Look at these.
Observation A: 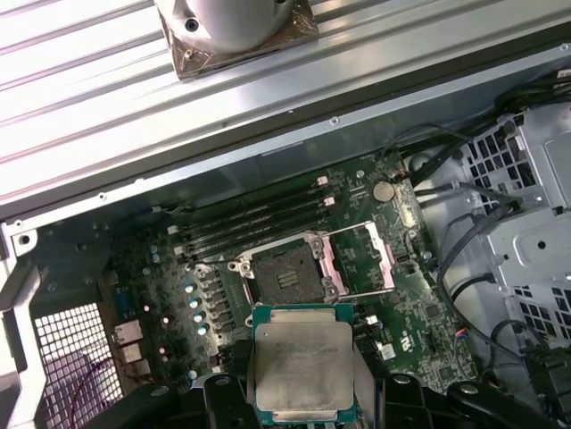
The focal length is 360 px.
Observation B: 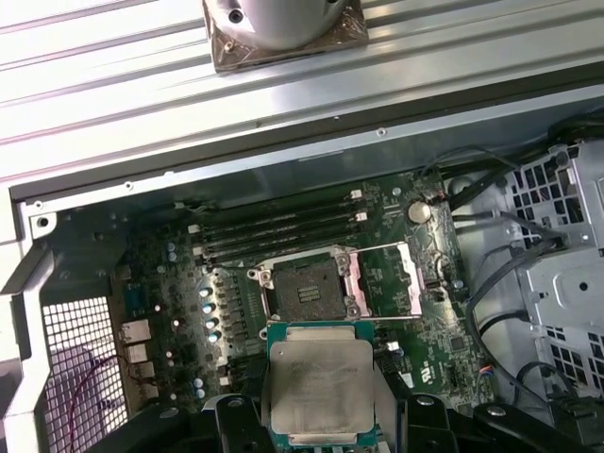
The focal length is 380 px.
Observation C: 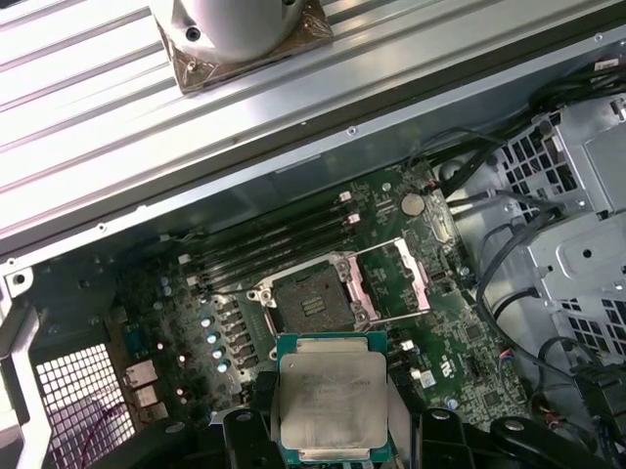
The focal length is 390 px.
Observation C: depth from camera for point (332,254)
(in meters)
Approx. 0.340 m.
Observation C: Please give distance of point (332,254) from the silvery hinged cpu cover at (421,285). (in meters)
Approx. 0.085 m.
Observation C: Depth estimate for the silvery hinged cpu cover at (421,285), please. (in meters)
Approx. 0.286 m.
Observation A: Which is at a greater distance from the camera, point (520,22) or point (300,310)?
Point (520,22).
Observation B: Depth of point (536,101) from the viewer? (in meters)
Approx. 0.198 m.
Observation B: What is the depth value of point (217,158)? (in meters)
Approx. 0.199 m.
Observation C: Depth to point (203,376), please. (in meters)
Approx. 0.336 m.
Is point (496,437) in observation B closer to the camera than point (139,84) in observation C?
Yep.
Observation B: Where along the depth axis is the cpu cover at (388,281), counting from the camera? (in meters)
Approx. 0.339 m.
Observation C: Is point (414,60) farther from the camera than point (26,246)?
Yep.
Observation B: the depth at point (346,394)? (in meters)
Approx. 0.155 m.
